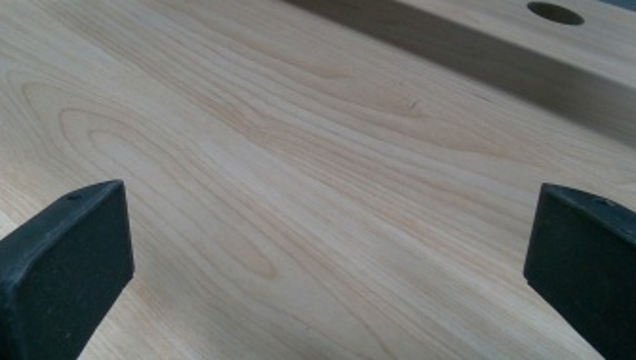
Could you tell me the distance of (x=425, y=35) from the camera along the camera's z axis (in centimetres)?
40.2

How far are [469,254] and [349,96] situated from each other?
0.472ft

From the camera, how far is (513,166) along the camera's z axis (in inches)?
11.21

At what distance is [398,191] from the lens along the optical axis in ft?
0.824

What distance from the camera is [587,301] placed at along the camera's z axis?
0.285 feet

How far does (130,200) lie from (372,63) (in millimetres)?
227

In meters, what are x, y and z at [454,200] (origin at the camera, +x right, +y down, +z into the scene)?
(0.081, 0.012, 0.253)

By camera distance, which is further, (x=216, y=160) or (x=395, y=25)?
(x=395, y=25)

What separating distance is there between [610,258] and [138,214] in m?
0.196

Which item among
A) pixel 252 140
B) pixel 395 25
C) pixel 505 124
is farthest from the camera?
pixel 395 25

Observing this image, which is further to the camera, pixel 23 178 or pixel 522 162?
pixel 522 162

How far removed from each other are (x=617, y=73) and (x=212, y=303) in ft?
1.405

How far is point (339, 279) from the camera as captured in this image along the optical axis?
0.203 m

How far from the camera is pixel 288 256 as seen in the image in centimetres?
20.7

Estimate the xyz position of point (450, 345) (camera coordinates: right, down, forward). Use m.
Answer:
(0.059, 0.074, 0.190)

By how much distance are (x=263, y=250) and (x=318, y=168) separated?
6.9 cm

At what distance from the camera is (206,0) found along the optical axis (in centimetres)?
38.3

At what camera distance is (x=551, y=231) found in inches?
3.68

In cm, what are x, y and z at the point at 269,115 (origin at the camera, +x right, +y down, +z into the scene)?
(-3.4, -4.4, 28.1)

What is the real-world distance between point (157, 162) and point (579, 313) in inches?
8.29

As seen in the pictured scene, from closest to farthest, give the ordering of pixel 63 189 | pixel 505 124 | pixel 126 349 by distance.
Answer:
pixel 126 349 < pixel 63 189 < pixel 505 124

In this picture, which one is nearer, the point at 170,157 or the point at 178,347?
the point at 178,347

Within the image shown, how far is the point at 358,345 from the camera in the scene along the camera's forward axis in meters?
0.183
